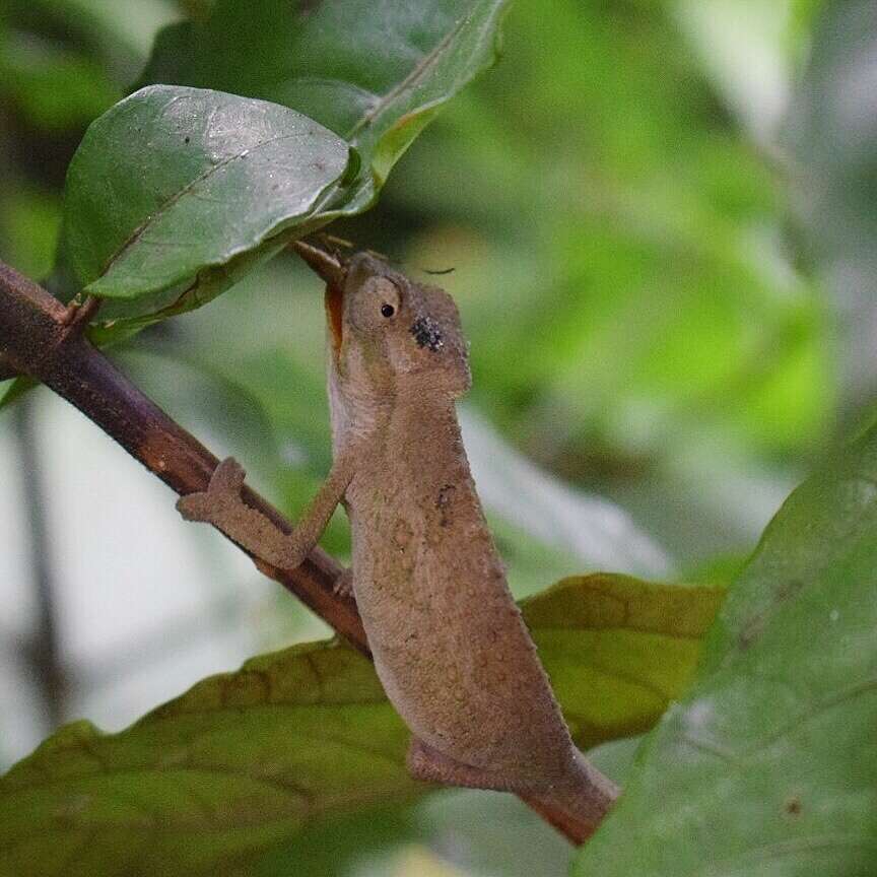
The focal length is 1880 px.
Q1. How broad is the green leaf at (191,193), in centimetres? Tell me briefly.
A1. Approximately 1.8 cm.

Q2. From where this photo was taken, how far away is the green leaf at (191,193), in centimetres? Tell me briefly.
A2. Estimated at 16.2 cm.

